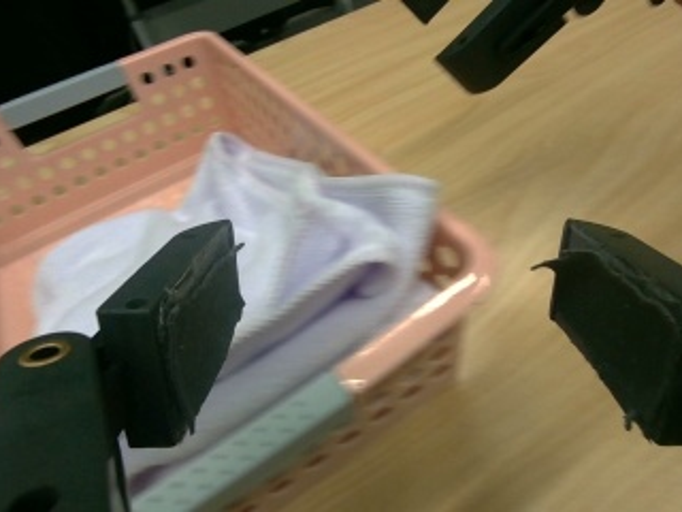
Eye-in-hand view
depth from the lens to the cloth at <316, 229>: 20.0 cm
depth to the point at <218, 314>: 9.3 cm
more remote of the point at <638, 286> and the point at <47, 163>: the point at <47, 163>
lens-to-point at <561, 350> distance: 21.1 cm
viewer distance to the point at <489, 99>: 36.4 cm
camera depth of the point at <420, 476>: 18.6 cm
